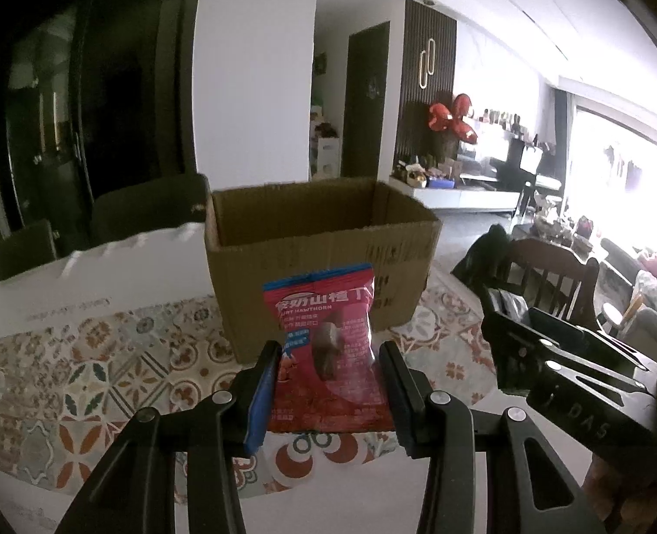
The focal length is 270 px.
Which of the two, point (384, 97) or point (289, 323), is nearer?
point (289, 323)

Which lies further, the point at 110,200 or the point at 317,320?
the point at 110,200

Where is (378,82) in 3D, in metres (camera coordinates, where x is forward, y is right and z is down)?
(2.321, 0.519, -1.971)

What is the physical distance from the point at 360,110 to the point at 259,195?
3.059 m

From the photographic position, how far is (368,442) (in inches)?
8.04

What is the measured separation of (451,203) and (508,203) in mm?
1186

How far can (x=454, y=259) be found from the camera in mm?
1963

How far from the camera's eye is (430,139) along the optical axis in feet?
7.711

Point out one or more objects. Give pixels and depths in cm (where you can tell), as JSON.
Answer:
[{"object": "open cardboard box", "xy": [321, 250], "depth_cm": 21.9}, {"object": "patterned tile cloth", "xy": [95, 376]}, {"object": "dark chair", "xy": [151, 210], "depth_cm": 57.1}, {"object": "red snack packet", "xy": [329, 354], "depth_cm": 10.4}]

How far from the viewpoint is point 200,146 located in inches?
43.18

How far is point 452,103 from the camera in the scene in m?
2.173

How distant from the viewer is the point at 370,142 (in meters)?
2.719

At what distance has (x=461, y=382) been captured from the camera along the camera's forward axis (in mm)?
258

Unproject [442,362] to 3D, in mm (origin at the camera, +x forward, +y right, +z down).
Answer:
(284, 136, 113)

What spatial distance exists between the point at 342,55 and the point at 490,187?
2.557 m

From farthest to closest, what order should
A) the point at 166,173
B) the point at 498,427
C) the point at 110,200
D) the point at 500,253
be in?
the point at 166,173 → the point at 110,200 → the point at 500,253 → the point at 498,427

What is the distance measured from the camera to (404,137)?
227.6 cm

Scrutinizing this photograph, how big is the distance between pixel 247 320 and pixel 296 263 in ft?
0.238
